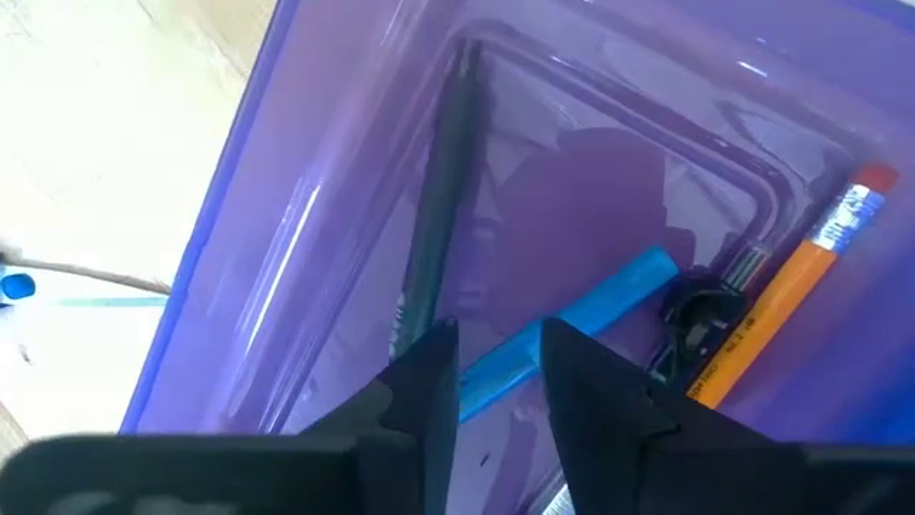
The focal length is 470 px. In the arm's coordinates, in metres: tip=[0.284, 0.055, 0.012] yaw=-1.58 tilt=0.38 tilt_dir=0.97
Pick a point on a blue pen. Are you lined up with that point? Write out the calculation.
Blue pen: at (506, 366)
Where the gripper would land: (524, 311)
Offset right in the picture ≈ 0.000 m
Offset up in the picture ≈ -0.009 m
Picture right, in the arm's axes = (cos(yaw), sin(yaw)) = (cos(-1.58), sin(-1.58)) = (-0.009, -1.000)
Picture up, in the arm's axes = (-sin(yaw), cos(yaw)) = (1.000, -0.009)
Move = offset right * picture right + offset up * picture up = 0.000 * (-0.009, -1.000) + (-0.009) * (1.000, -0.009) = (-0.009, 0.000) m
New position = tip + move = (0.284, 0.055) + (-0.009, 0.000) = (0.275, 0.055) m
Length of the move = sqrt((-0.009)^2 + 0.000^2) = 0.009 m
Lined up (within 0.02 m)? 0.009 < 0.02, so yes
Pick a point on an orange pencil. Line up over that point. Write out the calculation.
Orange pencil: at (859, 200)
Where the gripper would land: (524, 311)
Offset right in the picture ≈ 0.077 m
Offset up in the picture ≈ 0.032 m
Picture right, in the arm's axes = (cos(yaw), sin(yaw)) = (cos(-1.58), sin(-1.58)) = (-0.009, -1.000)
Picture up, in the arm's axes = (-sin(yaw), cos(yaw)) = (1.000, -0.009)
Move = offset right * picture right + offset up * picture up = 0.077 * (-0.009, -1.000) + 0.032 * (1.000, -0.009) = (0.031, -0.077) m
New position = tip + move = (0.284, 0.055) + (0.031, -0.077) = (0.315, -0.022) m
Length of the move = sqrt(0.031^2 + (-0.077)^2) = 0.083 m
Lined up to begin with (within 0.02 m)? 0.083 >= 0.02, so no
